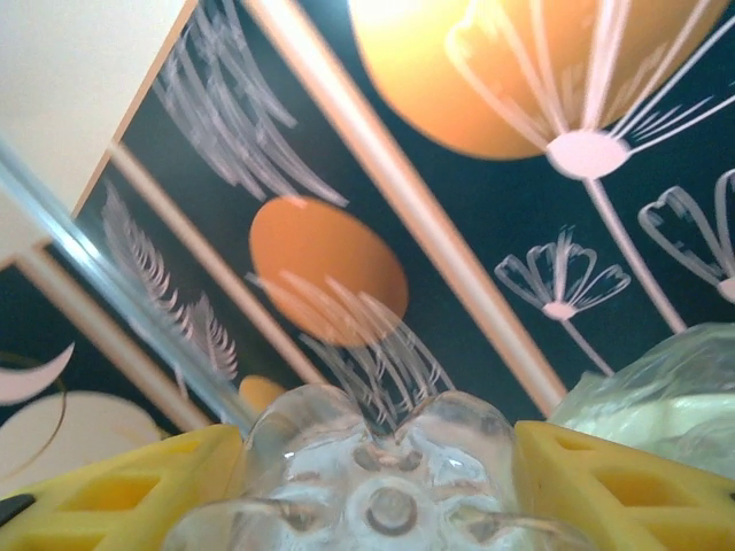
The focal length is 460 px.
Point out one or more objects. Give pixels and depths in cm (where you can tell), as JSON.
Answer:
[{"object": "clear bottle", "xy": [379, 482]}, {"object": "patterned wall panel", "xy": [345, 276], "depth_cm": 56.1}]

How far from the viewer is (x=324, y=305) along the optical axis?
2.015ft

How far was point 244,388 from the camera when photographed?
2.845 feet

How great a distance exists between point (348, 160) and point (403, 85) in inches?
3.87

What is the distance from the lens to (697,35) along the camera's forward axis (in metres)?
0.286

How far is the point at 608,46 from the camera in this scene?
310 millimetres

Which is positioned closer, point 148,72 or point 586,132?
point 586,132

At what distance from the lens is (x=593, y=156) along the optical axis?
355mm

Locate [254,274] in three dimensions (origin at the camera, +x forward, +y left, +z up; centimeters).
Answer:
(64.6, 16.0, 0.8)

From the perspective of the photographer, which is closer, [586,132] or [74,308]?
[586,132]

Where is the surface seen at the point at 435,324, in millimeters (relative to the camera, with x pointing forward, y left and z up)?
(539, -81, -52)

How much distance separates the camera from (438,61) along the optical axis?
367mm

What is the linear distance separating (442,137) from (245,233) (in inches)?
12.28

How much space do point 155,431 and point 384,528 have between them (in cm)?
85.9

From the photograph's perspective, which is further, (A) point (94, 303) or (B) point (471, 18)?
(A) point (94, 303)

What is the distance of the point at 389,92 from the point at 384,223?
0.449ft

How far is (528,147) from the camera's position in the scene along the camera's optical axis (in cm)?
37.3

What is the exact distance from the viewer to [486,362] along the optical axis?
0.536 m
